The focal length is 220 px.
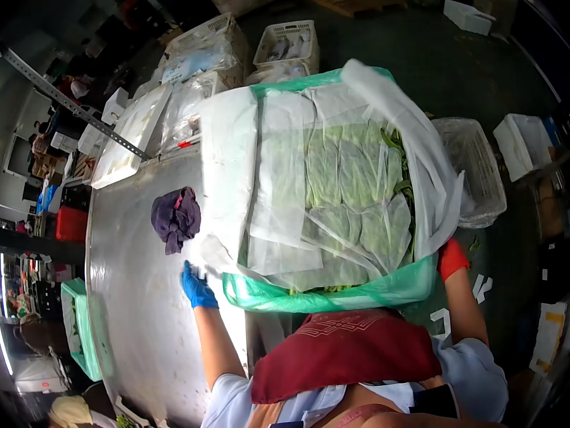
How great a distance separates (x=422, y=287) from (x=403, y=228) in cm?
13.2

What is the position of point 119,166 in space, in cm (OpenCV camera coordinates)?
(-71.7, -20.5, 73.3)

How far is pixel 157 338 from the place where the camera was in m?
0.634

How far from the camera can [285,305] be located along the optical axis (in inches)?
17.28

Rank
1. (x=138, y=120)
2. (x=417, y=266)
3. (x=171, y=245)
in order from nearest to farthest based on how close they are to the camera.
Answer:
(x=417, y=266) < (x=171, y=245) < (x=138, y=120)

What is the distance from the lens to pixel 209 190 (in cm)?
57.6

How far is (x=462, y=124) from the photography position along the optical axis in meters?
0.953

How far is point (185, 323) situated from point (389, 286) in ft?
2.009

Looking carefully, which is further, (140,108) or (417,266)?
(140,108)

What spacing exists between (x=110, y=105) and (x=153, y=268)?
8.096 ft

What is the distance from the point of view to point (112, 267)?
0.771m

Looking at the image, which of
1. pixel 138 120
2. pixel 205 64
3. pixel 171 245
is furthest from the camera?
pixel 205 64

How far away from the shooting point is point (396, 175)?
1.379 ft

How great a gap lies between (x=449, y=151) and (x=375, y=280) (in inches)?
52.57

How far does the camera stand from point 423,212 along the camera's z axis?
1.306 feet

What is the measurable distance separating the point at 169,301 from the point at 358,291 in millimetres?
606

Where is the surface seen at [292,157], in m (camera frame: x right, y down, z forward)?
(0.016, -0.128, 0.488)

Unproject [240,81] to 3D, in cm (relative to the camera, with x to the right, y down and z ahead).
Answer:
(-27.6, -83.1, 117.4)

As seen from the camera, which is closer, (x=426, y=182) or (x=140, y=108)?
(x=426, y=182)

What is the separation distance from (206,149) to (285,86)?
0.917 feet

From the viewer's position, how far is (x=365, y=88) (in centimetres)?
43.6

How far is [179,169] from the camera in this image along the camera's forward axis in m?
0.722

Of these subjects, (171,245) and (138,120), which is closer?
(171,245)
